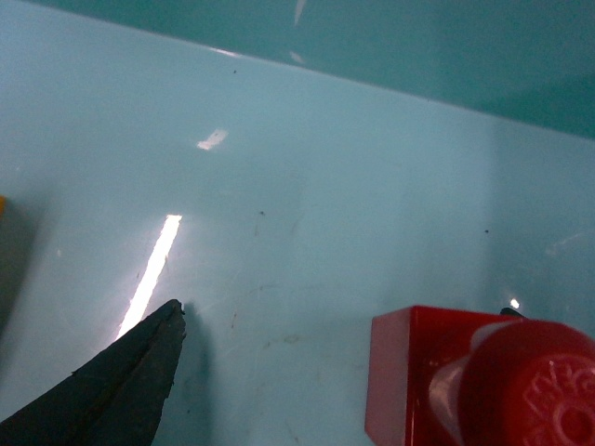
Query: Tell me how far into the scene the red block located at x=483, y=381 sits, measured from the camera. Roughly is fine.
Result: ~2 in
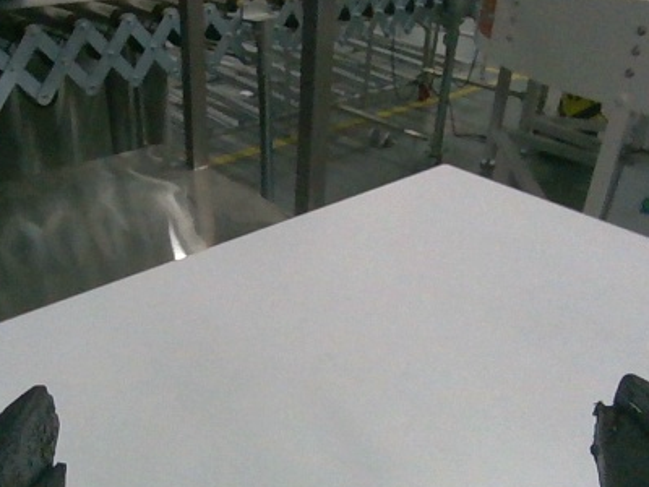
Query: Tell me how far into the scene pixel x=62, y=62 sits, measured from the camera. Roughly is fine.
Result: ~53 in
